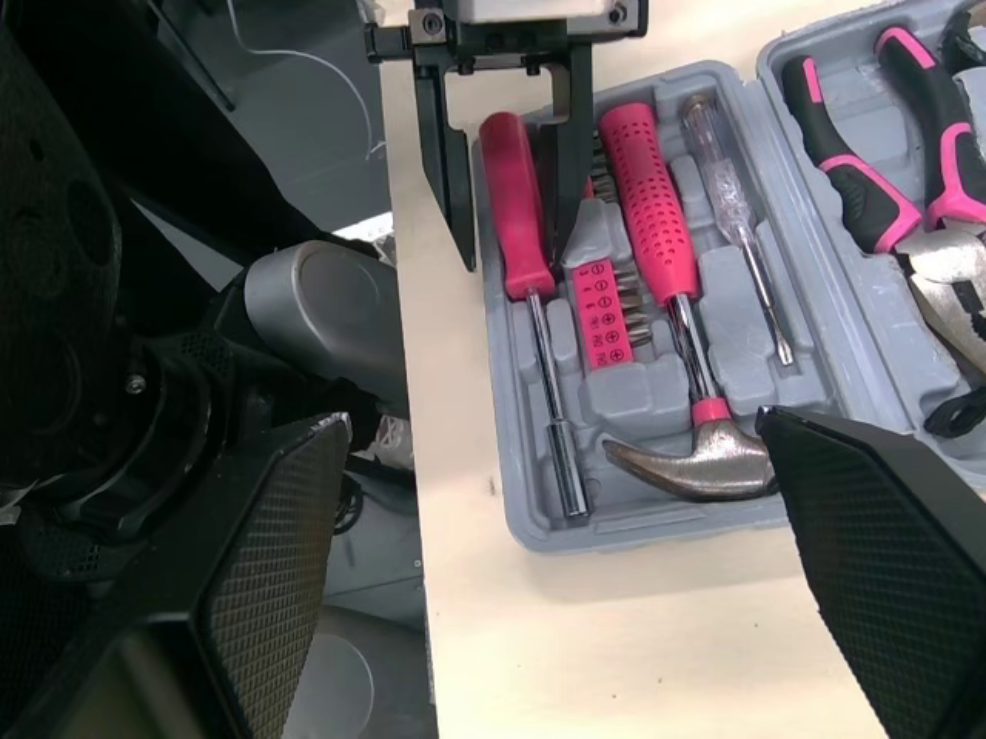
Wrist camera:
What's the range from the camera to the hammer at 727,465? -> 0.193 meters.
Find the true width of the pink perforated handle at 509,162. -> 0.020 meters.
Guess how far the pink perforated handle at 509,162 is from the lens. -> 0.245 meters.
